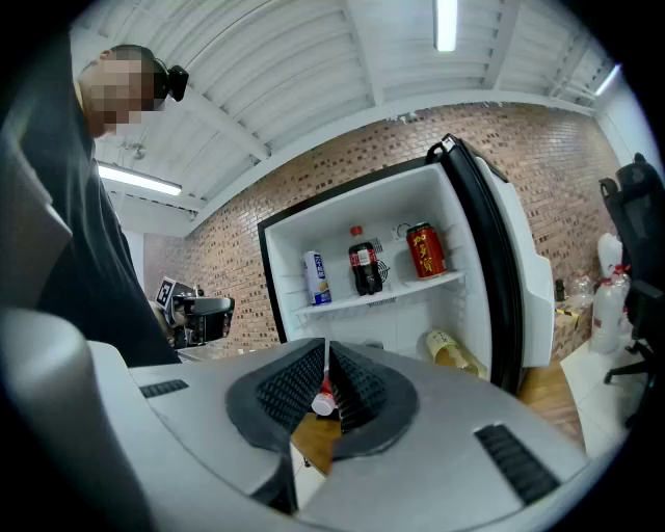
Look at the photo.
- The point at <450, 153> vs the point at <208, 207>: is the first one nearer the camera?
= yes
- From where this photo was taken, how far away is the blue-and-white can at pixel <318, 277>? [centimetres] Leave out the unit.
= 40.9
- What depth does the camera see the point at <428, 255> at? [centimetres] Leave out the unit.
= 31.2
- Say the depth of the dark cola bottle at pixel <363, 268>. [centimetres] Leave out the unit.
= 37.5
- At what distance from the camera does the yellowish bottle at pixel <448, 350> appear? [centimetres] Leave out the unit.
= 27.2
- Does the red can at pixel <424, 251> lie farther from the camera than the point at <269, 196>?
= no
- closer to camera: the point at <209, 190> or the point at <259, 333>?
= point at <259, 333>
